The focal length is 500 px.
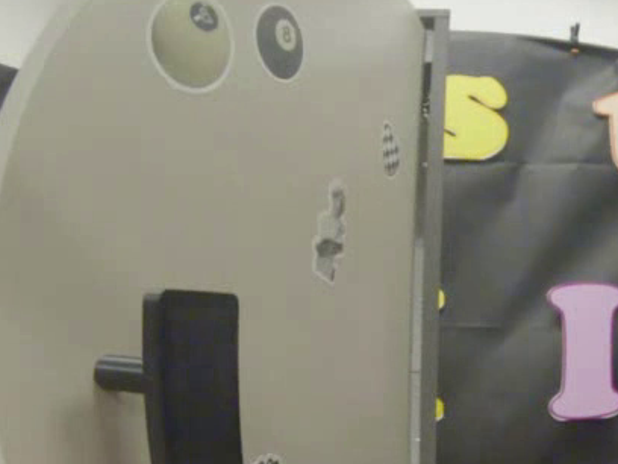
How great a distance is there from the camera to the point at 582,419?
878 millimetres

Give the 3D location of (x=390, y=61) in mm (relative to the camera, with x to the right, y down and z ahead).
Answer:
(60, -181, 428)

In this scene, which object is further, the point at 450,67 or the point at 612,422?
the point at 450,67

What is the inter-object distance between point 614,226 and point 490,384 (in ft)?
1.67

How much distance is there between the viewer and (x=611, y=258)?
962 mm

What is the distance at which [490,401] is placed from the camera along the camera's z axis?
946 millimetres

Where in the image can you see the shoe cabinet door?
(221,264)

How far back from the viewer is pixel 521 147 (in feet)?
3.59

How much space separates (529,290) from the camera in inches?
39.12

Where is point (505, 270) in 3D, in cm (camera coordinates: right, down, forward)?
(42.2, 8.6, 102.0)

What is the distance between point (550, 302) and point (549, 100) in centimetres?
59.2

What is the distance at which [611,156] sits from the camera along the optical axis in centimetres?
103.0

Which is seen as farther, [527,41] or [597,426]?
[527,41]

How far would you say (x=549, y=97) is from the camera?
44.10 inches

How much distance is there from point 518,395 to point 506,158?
0.63 metres

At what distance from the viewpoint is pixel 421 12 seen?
519 millimetres

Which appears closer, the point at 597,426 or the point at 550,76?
the point at 597,426

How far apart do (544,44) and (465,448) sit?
1.21 m
